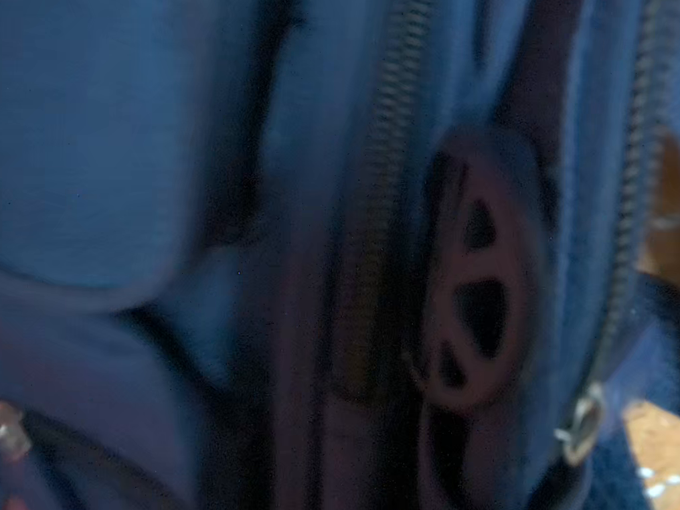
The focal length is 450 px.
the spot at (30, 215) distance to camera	0.103 m
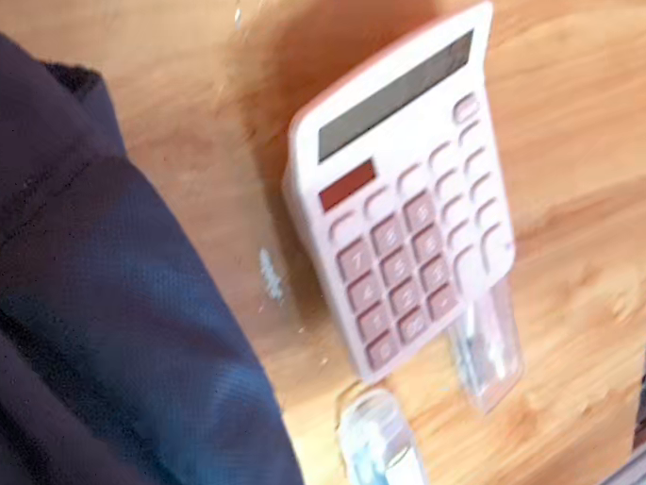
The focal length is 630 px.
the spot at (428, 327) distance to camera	0.351 m
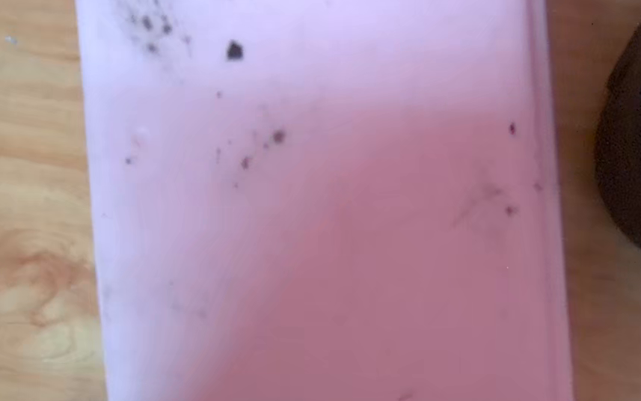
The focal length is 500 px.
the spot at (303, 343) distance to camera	0.088 m
